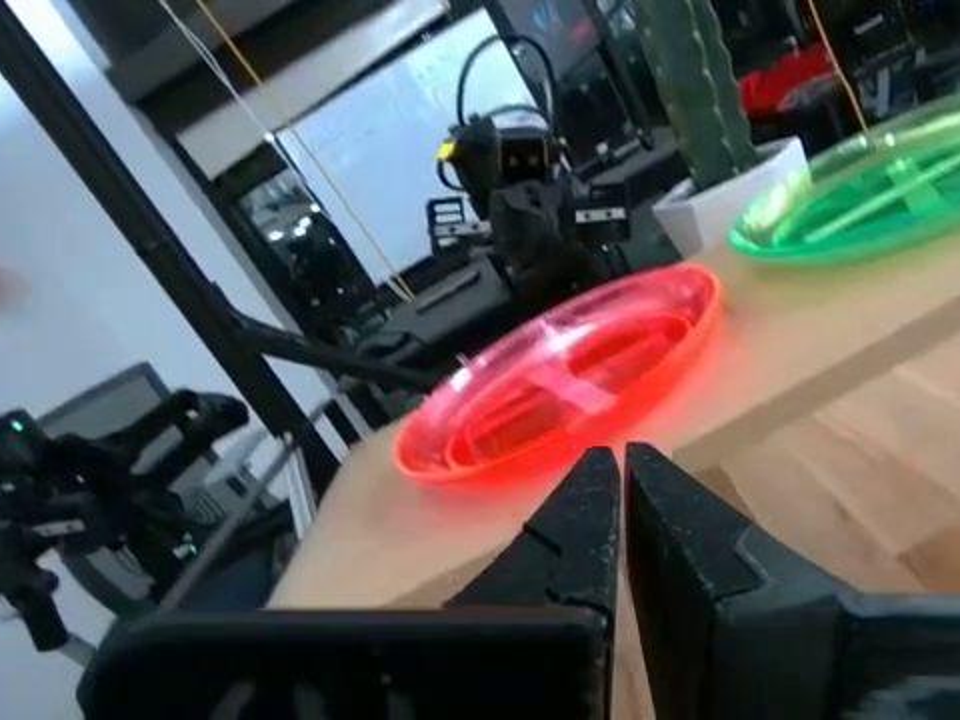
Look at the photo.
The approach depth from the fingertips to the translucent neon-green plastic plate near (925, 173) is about 0.210 m.
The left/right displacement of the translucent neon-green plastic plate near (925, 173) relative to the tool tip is 0.157 m right.
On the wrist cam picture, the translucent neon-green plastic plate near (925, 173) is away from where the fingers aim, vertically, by 0.033 m up.
